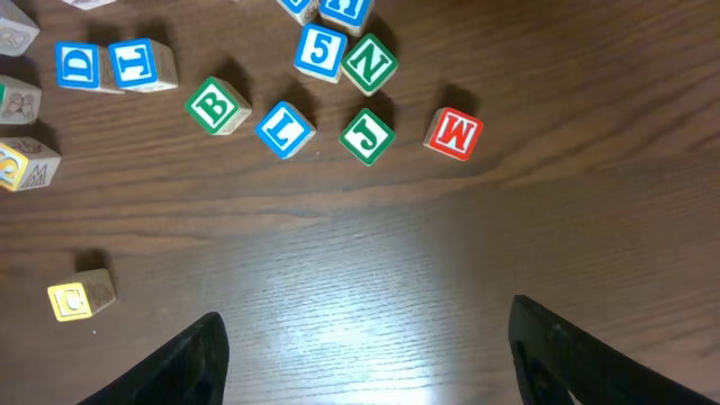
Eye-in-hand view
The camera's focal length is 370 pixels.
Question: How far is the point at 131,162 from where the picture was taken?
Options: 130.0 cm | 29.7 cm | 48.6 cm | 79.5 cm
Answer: 29.7 cm

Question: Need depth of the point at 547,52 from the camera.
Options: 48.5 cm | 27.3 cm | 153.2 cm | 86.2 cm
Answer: 27.3 cm

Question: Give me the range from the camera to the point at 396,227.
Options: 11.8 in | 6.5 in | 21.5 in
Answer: 11.8 in

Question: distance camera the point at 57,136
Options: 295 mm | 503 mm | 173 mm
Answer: 295 mm

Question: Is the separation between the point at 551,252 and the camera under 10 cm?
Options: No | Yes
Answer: No

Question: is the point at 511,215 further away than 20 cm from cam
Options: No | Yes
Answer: Yes

